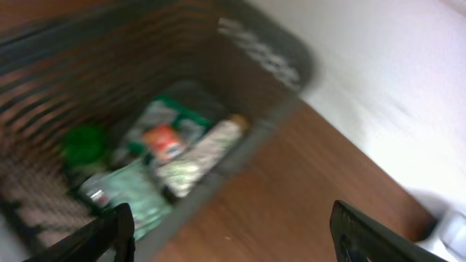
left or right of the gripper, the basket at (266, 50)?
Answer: Right
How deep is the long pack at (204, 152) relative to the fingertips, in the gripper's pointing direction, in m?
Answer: About 0.349 m
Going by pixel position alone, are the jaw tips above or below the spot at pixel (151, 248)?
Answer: Above
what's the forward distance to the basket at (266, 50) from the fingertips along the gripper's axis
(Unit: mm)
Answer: About 364 mm
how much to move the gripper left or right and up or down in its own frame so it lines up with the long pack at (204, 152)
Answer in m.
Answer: Left by 0.062 m, down by 0.182 m
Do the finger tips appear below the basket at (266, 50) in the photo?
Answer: Yes
